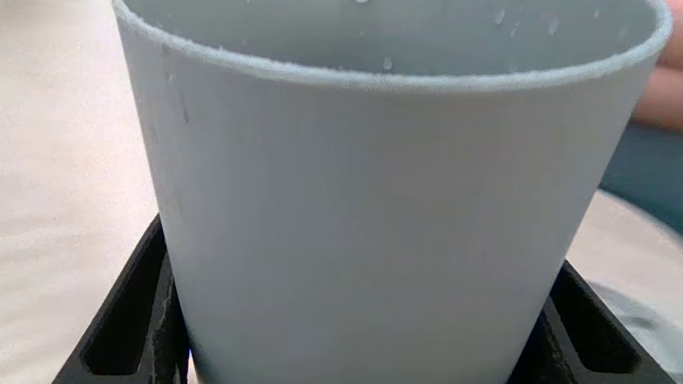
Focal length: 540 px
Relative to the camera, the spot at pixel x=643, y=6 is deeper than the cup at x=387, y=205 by 0.8in.
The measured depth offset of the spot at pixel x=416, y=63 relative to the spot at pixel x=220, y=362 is 1.2in.
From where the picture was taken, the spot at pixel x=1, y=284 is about 12.9in away.
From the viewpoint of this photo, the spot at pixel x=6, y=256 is 13.8in away.
